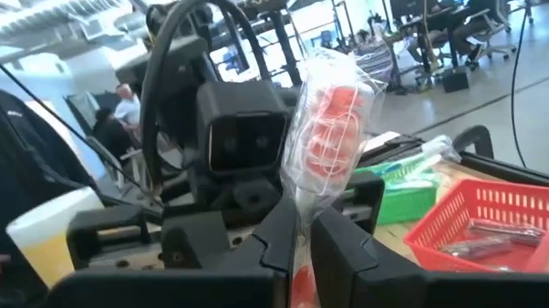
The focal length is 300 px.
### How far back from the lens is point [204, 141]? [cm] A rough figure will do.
16cm

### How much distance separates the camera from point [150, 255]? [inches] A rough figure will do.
6in

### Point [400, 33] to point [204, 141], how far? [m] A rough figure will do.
4.72m

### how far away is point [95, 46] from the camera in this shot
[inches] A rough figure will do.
170in

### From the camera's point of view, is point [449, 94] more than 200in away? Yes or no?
no

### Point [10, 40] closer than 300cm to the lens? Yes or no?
no

